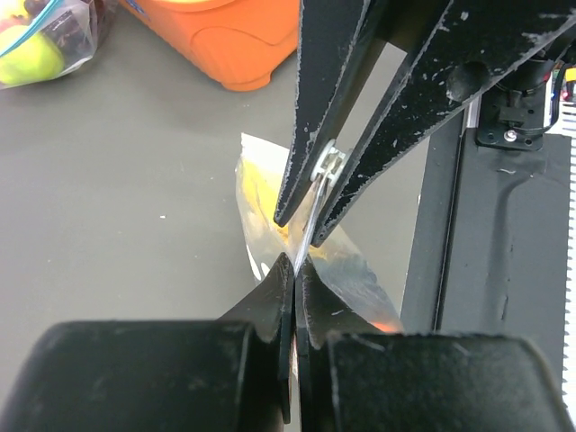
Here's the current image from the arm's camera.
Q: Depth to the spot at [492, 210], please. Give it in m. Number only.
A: 0.388
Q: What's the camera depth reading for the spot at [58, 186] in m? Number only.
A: 0.473
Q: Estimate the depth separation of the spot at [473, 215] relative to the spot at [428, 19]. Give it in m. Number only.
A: 0.316
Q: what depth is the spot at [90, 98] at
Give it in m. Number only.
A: 0.509
